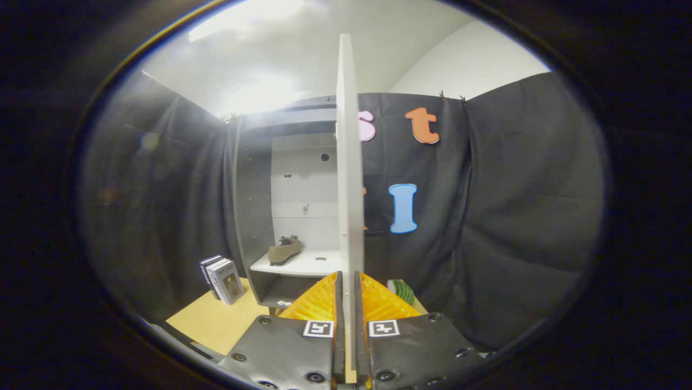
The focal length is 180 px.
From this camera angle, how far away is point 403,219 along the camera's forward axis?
863 mm

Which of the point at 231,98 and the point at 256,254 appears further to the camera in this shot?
the point at 231,98

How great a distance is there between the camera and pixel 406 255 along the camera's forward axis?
2.885 feet

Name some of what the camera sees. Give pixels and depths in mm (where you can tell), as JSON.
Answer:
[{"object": "brown shoe", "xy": [285, 251], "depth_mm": 591}, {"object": "shoe cabinet", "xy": [253, 216], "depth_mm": 600}, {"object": "white shelf", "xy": [303, 266], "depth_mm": 573}, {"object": "wooden tabletop", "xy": [216, 320]}]

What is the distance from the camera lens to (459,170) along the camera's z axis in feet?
2.493

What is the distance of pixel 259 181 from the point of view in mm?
663

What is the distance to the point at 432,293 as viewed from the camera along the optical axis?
2.899 feet

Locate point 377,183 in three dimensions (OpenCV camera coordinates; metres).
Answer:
(0.136, -0.107, 0.873)

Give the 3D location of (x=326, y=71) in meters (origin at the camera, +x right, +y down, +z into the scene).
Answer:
(-0.255, -1.585, 1.360)

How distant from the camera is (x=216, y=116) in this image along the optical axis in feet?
2.997

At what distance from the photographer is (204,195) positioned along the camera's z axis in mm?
917

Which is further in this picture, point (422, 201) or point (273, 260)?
point (422, 201)

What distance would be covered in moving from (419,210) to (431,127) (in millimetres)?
513

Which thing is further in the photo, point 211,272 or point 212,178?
point 212,178

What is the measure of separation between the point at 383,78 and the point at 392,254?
206.3cm

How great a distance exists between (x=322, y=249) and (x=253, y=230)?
32.6 centimetres

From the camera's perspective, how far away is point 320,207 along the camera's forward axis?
31.24 inches

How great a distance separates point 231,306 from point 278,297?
330 mm
